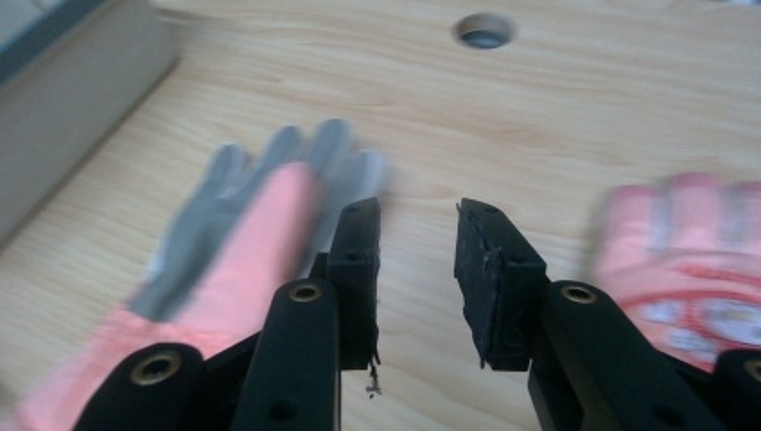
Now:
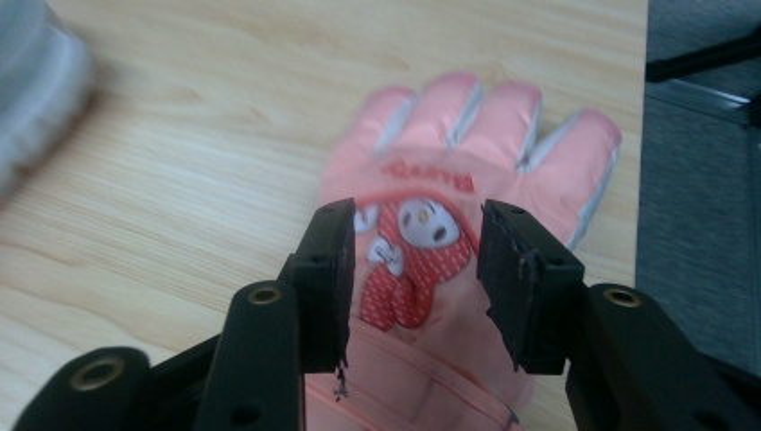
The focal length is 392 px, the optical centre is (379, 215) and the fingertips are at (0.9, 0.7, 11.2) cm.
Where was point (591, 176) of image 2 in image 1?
out of view
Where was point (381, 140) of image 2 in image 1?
[650, 240]
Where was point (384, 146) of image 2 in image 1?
[660, 246]
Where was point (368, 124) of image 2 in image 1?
[632, 224]
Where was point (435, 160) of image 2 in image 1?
[731, 264]
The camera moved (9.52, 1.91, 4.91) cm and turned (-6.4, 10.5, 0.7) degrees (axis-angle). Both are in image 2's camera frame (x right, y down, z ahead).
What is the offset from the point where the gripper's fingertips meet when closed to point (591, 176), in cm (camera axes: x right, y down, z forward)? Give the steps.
Match in image 1: out of view, so can't triangulate
Depth ≈ 13.9 cm
Right of the camera = (x - centre x) × depth / focal length = (591 - 379) × 13.9 / 392 = 7.5 cm
Down from the camera = (y - centre y) × depth / focal length = (176 - 215) × 13.9 / 392 = -1.4 cm
Offset = (right, down, depth) - fingertips = (7.5, -1.4, 13.9) - (0.9, 0.7, 11.2) = (6.6, -2.1, 2.7) cm
If I closed now, would that point be between the fingertips? no
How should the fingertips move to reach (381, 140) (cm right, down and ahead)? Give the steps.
Match in image 1: (650, 240)
Lens distortion: small
With the camera's turn undone = (650, 240) rotated by (6.4, -10.5, -0.7) degrees = (555, 193)
Disparity in x = 555 - 381 = 174 px
Pixels from centre = 555 - 379 = 176 px
Depth = (focal length × move right - pixels from centre × move ahead) / disparity = (392 × 9.52 - 176 × 4.91) / 174 = (3731.84 - 864.16) / 174 = 2867.68 / 174 = 16.5 cm
Right of the camera = (x - centre x) × depth / focal length = (381 - 379) × 16.5 / 392 = 0.1 cm
Down from the camera = (y - centre y) × depth / focal length = (140 - 215) × 16.5 / 392 = -3.2 cm
Offset = (right, down, depth) - fingertips = (0.1, -3.2, 16.5) - (0.9, 0.7, 11.2) = (-0.8, -3.9, 5.3) cm
If I closed now, would that point be between the fingertips? no
